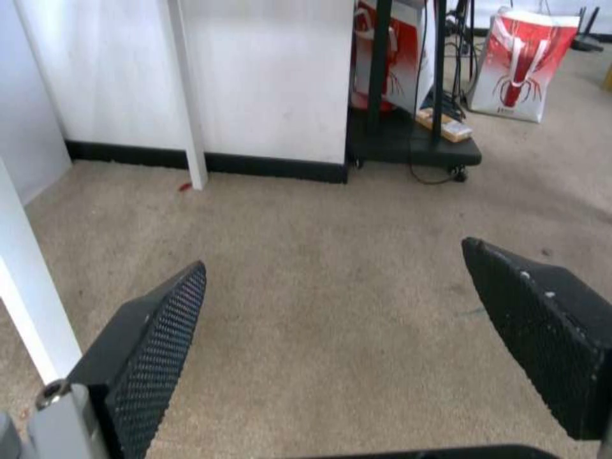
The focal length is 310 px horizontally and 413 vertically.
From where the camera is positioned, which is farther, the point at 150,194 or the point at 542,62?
the point at 542,62

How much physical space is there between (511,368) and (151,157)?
1014mm

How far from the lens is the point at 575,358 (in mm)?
70

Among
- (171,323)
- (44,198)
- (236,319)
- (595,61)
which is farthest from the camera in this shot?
(595,61)

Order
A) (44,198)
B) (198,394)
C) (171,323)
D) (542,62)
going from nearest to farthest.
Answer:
(171,323) < (198,394) < (44,198) < (542,62)

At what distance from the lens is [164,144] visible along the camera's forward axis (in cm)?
94.4

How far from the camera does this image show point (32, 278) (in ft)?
1.427

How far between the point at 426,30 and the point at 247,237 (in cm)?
66.7

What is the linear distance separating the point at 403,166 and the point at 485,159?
0.310m

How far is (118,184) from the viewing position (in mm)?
899

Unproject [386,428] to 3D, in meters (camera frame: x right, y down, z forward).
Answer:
(0.116, 0.216, 0.470)

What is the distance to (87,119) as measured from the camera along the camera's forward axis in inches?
36.24

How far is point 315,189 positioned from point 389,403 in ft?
1.721

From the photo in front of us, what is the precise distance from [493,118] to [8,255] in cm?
158.8

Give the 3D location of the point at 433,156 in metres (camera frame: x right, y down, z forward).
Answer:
(0.373, -0.187, 0.940)

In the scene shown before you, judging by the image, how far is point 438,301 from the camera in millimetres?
648

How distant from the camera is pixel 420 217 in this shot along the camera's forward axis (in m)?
0.843

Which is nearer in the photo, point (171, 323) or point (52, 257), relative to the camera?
point (171, 323)

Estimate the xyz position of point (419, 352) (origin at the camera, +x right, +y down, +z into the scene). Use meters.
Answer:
(0.199, 0.155, 0.564)

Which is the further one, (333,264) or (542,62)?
(542,62)

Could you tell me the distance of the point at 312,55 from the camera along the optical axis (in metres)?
0.786

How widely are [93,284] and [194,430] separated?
14.61 inches

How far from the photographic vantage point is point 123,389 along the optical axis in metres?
0.075
